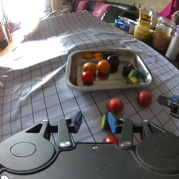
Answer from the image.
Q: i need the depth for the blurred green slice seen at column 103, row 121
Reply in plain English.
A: From the viewpoint of this photo, the blurred green slice seen at column 103, row 121 is 7.9 inches away.
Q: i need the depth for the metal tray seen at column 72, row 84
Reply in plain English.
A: From the viewpoint of this photo, the metal tray seen at column 72, row 84 is 10.4 inches away.
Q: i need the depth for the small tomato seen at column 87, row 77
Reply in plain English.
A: From the viewpoint of this photo, the small tomato seen at column 87, row 77 is 10.6 inches away.
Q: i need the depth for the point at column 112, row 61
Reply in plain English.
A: From the viewpoint of this photo, the point at column 112, row 61 is 12.3 inches away.
